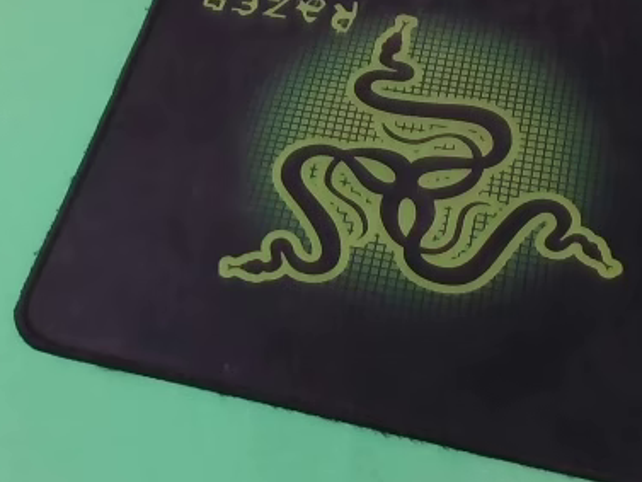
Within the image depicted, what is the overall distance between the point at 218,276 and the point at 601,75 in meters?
0.187

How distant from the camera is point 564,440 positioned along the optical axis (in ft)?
1.206

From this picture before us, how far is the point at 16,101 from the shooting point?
44.8cm

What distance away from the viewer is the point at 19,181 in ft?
1.397

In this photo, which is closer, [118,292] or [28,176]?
[118,292]

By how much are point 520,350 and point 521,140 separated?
0.096m

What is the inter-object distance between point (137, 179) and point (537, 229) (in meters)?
0.163

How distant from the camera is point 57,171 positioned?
1.406ft

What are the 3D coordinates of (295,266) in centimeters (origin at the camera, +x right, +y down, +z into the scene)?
(-1.0, 1.0, 40.3)

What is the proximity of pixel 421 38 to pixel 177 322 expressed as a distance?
0.565ft

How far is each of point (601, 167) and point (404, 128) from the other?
0.081 meters

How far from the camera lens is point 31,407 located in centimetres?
37.4

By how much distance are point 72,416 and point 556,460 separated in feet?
0.564

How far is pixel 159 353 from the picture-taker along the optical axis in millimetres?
384

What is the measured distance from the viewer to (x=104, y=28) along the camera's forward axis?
0.470 m

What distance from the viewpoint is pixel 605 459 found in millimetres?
364

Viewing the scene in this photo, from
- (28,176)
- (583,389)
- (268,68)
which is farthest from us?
(268,68)

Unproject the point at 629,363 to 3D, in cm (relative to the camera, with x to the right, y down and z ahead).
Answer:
(11.1, 4.4, 38.3)

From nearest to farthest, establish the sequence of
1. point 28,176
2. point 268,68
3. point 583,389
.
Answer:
point 583,389 < point 28,176 < point 268,68

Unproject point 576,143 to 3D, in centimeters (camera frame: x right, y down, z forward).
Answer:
(10.4, -4.0, 43.2)

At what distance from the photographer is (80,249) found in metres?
0.408

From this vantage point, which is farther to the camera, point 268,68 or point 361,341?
point 268,68
